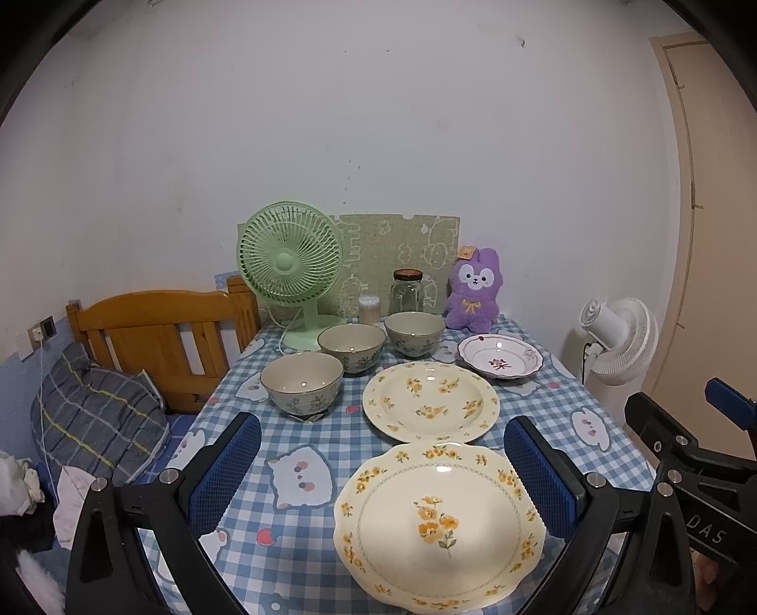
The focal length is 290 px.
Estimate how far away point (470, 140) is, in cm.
62.8
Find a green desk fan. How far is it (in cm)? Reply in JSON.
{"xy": [291, 264], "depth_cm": 51.8}
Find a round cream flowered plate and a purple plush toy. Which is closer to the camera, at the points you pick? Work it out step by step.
Round cream flowered plate: at (430, 401), depth ≈ 45.7 cm
Purple plush toy: at (473, 288), depth ≈ 69.0 cm
Depths: 45.7 < 69.0
Closer to the camera: round cream flowered plate
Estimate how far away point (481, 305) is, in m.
0.689
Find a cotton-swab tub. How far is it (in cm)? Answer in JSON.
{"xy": [369, 308], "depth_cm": 72.3}
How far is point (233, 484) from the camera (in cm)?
7.9
